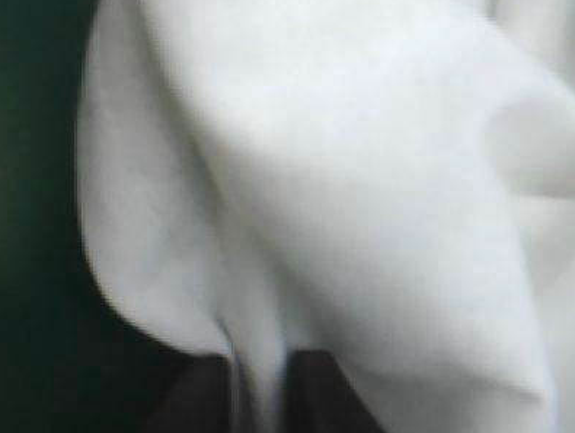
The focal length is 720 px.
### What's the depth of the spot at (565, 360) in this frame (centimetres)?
12.1

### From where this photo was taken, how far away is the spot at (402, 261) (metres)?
0.109

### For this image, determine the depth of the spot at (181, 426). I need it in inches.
3.6

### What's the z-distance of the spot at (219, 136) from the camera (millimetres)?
102

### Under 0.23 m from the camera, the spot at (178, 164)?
yes

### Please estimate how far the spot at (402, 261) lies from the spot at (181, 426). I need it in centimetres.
4.1

